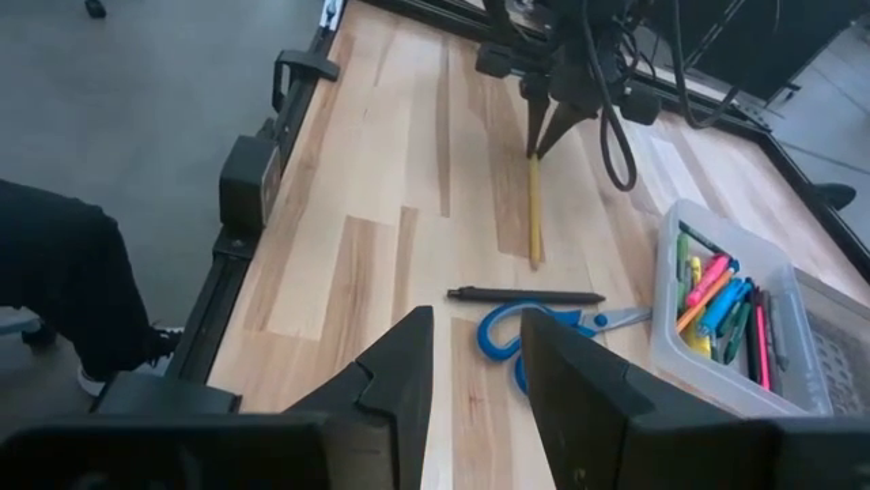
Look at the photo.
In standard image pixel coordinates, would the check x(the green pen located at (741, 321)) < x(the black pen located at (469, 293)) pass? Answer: no
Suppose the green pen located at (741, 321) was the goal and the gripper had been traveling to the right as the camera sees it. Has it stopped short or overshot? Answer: stopped short
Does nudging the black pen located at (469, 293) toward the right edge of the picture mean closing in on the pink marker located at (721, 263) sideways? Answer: yes
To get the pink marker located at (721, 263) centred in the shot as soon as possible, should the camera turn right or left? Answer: right
